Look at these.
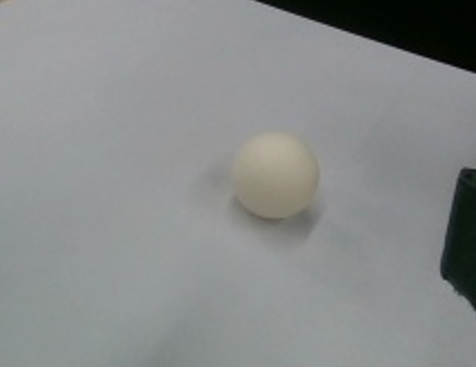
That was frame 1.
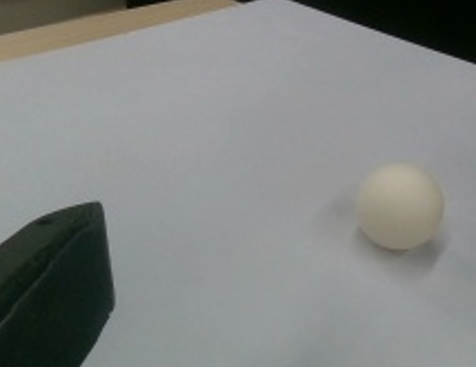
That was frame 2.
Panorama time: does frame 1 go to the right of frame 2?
yes
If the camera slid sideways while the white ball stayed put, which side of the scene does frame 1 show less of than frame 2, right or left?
left
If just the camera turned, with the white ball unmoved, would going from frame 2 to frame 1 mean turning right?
yes
